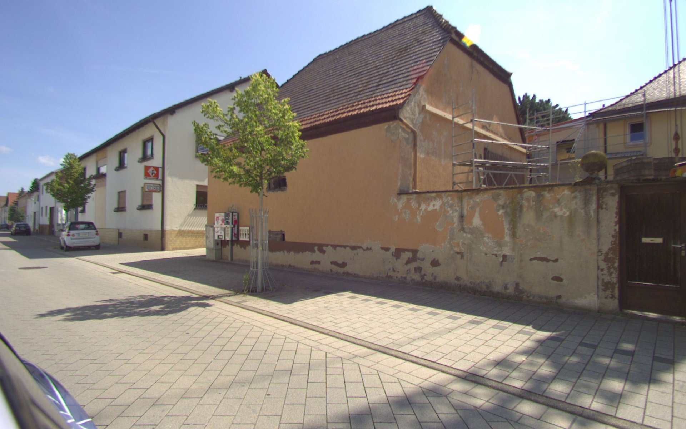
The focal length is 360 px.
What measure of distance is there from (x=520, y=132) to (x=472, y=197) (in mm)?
9037

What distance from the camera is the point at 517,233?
6.74 meters

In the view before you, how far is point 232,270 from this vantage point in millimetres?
11058

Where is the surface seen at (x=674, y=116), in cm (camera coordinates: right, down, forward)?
(1719, -479, 1820)

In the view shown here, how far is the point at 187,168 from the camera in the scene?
19299 mm

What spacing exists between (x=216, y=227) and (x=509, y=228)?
34.5 feet

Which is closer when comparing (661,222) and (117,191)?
(661,222)

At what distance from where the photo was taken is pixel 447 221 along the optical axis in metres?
7.72

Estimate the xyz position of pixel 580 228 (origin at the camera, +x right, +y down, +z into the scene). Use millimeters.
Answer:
(4123, 253, 6062)

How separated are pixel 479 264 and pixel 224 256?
10.1m

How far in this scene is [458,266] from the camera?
24.6 ft

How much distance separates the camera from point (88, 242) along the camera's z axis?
19.4 meters

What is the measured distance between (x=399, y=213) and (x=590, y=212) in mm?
3773

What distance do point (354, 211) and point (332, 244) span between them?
1.21 meters

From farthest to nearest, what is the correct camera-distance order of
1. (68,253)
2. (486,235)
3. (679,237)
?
(68,253) > (486,235) > (679,237)

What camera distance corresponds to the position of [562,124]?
841 inches

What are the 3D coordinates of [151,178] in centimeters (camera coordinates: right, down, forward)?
(-966, -173, 1848)

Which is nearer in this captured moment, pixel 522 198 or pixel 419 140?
pixel 522 198

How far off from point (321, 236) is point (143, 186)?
15.4m

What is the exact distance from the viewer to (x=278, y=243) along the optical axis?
1174 centimetres

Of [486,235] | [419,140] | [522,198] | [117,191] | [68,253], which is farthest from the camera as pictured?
[117,191]

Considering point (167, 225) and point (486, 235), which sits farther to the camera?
point (167, 225)

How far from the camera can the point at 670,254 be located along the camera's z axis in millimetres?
5489
